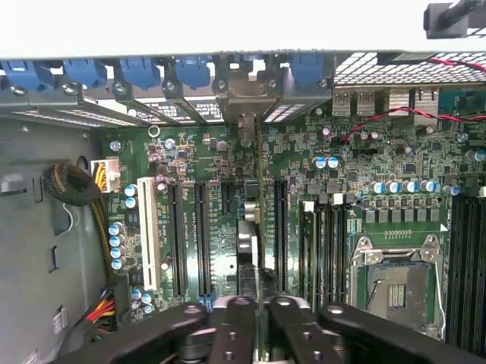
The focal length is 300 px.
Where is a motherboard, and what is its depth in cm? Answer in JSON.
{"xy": [342, 211], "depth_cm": 23.0}
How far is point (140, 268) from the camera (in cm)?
23.6
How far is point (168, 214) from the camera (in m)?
0.23
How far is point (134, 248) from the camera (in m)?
0.23
